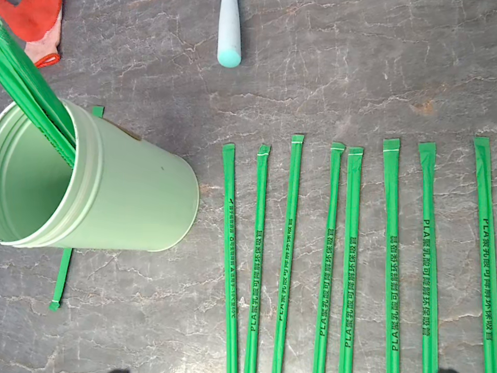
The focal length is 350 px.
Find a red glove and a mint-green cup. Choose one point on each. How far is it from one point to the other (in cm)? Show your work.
Red glove: at (31, 17), depth: about 51.6 cm
Mint-green cup: at (125, 201), depth: about 29.2 cm
Gap in the image plane: about 34.3 cm
Depth gap = 51.6 - 29.2 = 22.4 cm
Distance = sqrt(gap in the image plane^2 + depth gap^2) = sqrt(34.3^2 + 22.4^2) = 41.0 cm
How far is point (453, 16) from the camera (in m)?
0.33
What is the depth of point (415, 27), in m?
0.34
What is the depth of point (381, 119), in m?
0.34
